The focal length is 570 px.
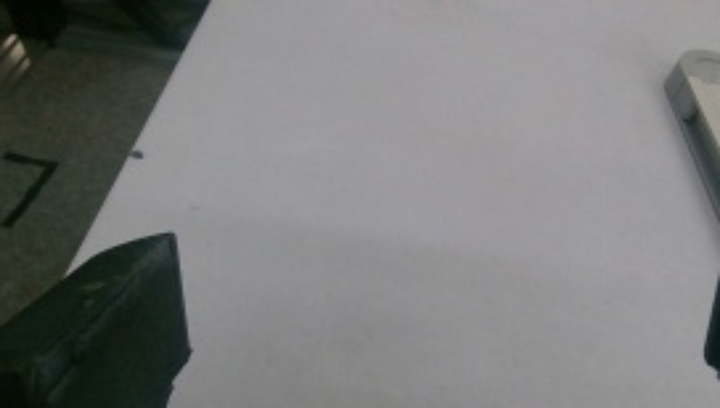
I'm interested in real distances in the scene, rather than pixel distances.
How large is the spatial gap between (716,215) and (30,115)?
48.23 inches

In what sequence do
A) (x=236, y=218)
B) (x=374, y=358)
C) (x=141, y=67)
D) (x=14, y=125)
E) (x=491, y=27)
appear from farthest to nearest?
1. (x=141, y=67)
2. (x=14, y=125)
3. (x=491, y=27)
4. (x=236, y=218)
5. (x=374, y=358)

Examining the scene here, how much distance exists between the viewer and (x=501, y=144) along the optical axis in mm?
220

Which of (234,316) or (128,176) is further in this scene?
(128,176)

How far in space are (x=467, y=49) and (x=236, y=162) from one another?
0.126m

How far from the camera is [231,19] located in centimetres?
25.0

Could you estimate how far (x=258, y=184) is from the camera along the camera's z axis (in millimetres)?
188

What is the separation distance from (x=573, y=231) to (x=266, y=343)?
0.360ft

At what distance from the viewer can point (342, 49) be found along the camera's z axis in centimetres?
24.7

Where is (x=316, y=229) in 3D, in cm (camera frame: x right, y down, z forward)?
(-1.3, 0.8, 17.8)

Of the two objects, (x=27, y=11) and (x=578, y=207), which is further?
(x=27, y=11)

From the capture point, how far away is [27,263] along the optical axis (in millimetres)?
915

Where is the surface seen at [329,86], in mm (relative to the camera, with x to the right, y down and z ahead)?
(-12, -45, 228)

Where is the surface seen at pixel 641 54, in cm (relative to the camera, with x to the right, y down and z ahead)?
(13.9, -7.4, 28.3)

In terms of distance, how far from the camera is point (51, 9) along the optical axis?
1.284 meters

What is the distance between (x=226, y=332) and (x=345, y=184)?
66 millimetres

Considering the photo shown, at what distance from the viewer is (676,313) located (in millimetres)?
174

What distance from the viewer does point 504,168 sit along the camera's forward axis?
0.210 m

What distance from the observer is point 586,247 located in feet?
0.619

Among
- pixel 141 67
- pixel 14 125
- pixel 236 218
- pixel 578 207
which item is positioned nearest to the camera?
pixel 236 218

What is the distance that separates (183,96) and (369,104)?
0.068 metres

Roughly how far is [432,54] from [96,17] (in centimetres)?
137.2

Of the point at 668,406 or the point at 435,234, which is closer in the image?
the point at 668,406
